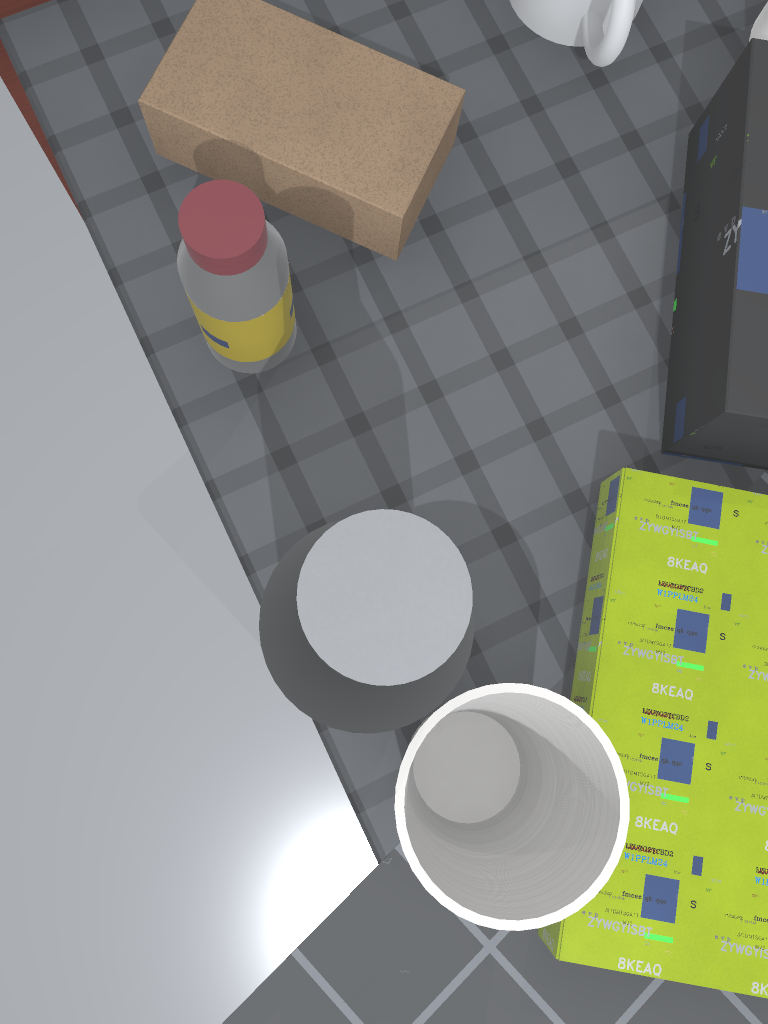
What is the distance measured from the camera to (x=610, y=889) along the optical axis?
0.327m

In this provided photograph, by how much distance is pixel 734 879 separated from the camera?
1.084ft

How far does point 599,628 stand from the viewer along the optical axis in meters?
0.348

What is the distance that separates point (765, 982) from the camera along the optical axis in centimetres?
32.4

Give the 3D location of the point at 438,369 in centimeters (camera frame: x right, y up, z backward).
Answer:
(2.5, 6.7, -39.5)

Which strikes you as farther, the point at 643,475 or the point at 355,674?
the point at 643,475

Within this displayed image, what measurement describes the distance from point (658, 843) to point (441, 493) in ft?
0.554

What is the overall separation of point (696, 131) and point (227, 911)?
1.091 m

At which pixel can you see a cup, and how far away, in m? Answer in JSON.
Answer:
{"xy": [512, 806], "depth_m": 0.352}

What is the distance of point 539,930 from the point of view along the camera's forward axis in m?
0.351

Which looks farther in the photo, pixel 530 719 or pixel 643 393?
pixel 643 393

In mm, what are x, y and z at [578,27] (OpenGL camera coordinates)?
(96, 239, -416)

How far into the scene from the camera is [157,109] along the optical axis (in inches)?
14.46

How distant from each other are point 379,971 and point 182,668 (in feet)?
2.933

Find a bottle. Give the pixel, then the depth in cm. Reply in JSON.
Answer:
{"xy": [236, 276], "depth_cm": 30.8}

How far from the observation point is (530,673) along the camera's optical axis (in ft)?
1.220

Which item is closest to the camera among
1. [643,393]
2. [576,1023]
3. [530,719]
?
[530,719]

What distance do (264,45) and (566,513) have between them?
24.8cm

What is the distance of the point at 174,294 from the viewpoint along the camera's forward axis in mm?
395
